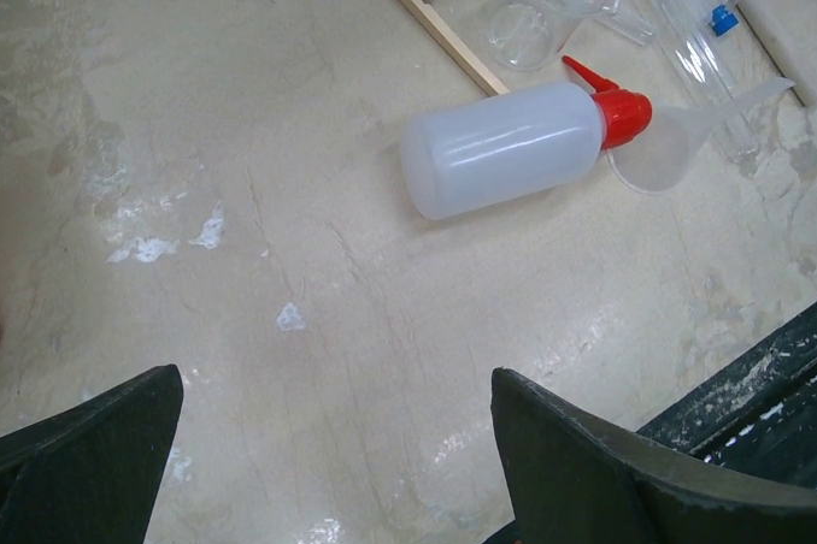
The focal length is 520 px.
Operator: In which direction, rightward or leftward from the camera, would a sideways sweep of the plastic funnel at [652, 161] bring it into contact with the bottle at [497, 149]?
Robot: leftward
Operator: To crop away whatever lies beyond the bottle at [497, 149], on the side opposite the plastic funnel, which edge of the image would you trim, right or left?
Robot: left
